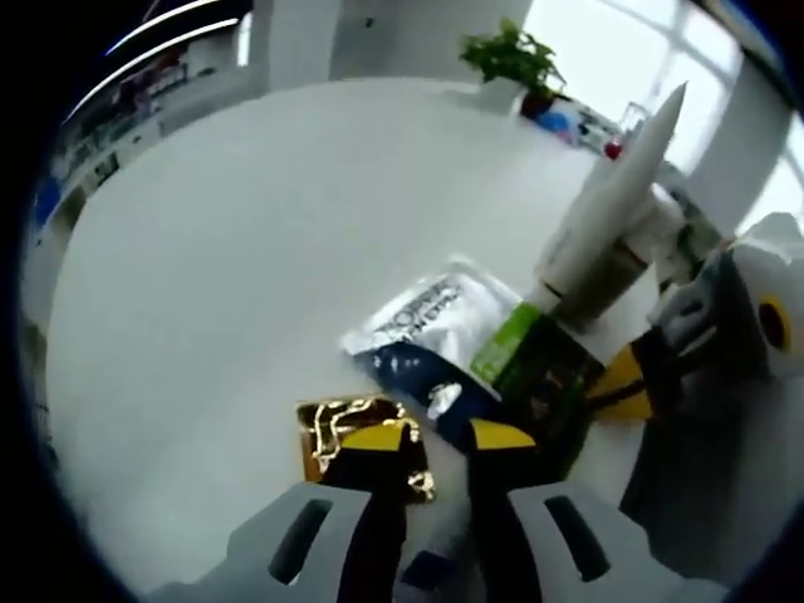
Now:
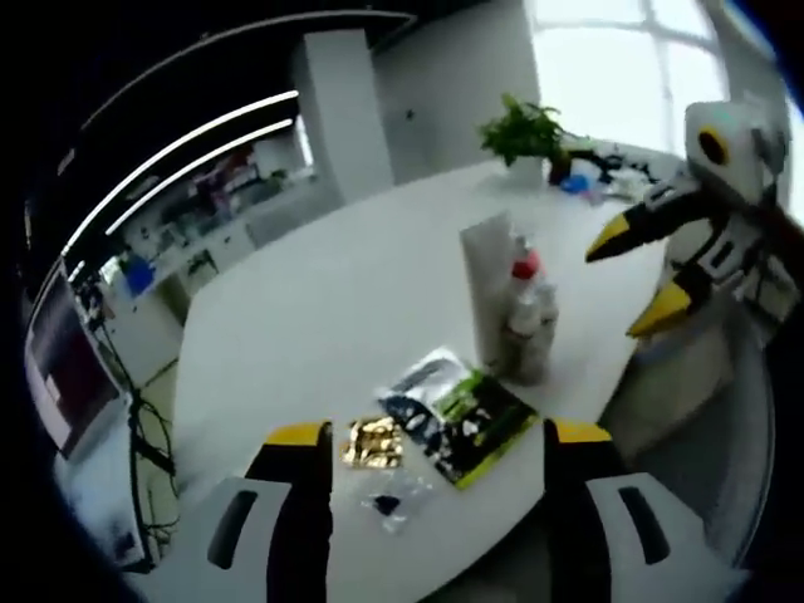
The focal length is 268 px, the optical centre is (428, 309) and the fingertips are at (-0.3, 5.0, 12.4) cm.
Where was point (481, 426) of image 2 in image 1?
[552, 403]
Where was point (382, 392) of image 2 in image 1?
[353, 342]
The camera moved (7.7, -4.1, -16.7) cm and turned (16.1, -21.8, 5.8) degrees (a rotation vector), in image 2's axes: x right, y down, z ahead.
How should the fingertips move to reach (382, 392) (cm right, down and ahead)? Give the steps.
Match in image 1: (353, 342)
Lens distortion: small
Corrected for the turn = (353, 342) rotated by (-16.1, 21.8, -5.8) degrees = (464, 425)
Shift in x = 464 - 382 = 82 px
Pixels from centre = 464 - 428 = 36 px
Depth = (focal length * move right - pixels from centre * move ahead) / shift = (268 * 7.7 - 36 * (-16.7)) / 82 = (2063.6 - (-601.2)) / 82 = 2664.8 / 82 = 32.5 cm
Right of the camera: about -5.8 cm
Down from the camera: about 10.6 cm
From the fingertips = (right, down, depth) - fingertips = (-5.8, 10.6, 32.5) - (-0.3, 5.0, 12.4) = (-5.5, 5.6, 20.1) cm
Is that point where the fingertips would close? no
